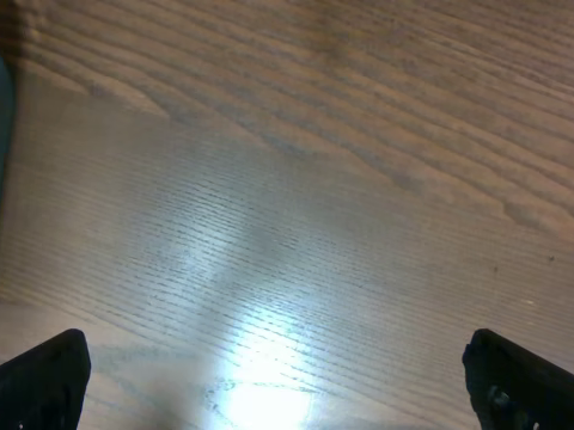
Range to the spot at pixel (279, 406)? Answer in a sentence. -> The camera sees the spot at pixel (279, 406) at a depth of 33.1 cm.
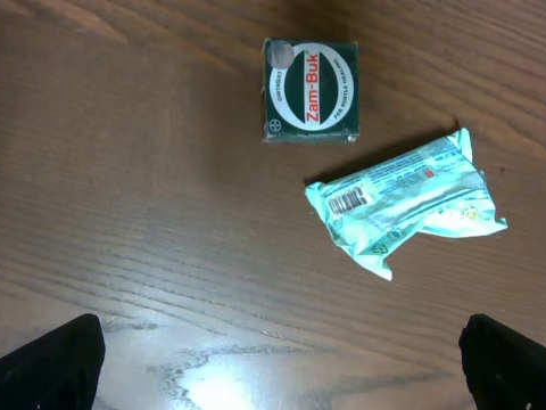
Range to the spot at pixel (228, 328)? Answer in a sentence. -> The camera sees the spot at pixel (228, 328) at a depth of 26.1 cm.
